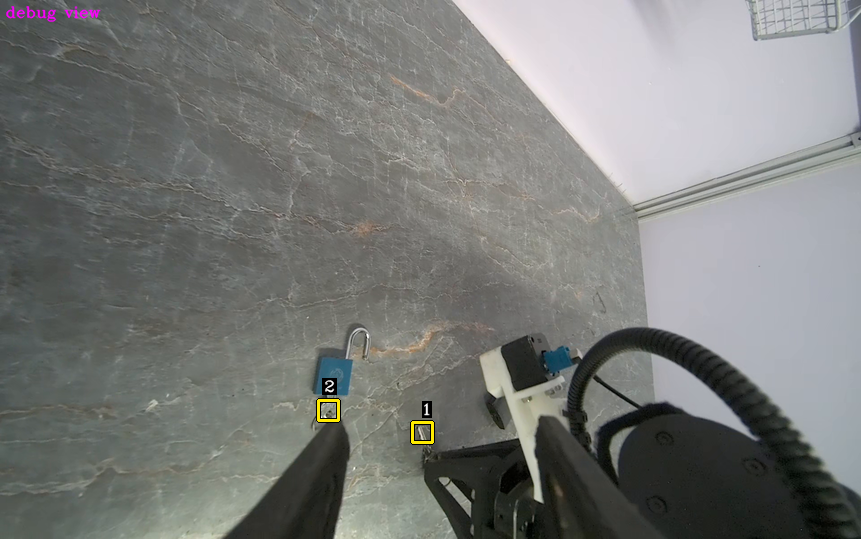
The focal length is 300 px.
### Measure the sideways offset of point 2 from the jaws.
3.0 inches to the left

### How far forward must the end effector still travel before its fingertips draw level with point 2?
3.7 inches

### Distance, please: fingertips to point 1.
7.8 inches

